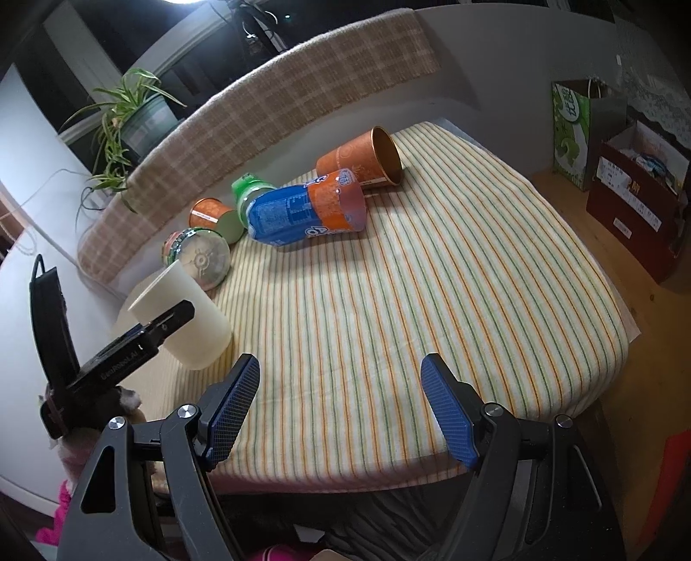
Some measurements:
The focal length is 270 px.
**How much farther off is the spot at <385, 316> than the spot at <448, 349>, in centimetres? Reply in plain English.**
My estimate is 3.6 cm.

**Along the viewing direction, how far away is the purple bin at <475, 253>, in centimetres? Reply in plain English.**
This photo doesn't show any purple bin.

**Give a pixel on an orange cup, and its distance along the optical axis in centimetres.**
<362, 159>, 25.4 cm

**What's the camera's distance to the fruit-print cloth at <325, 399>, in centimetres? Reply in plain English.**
I don't see any fruit-print cloth in this image.

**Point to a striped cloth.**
<475, 266>

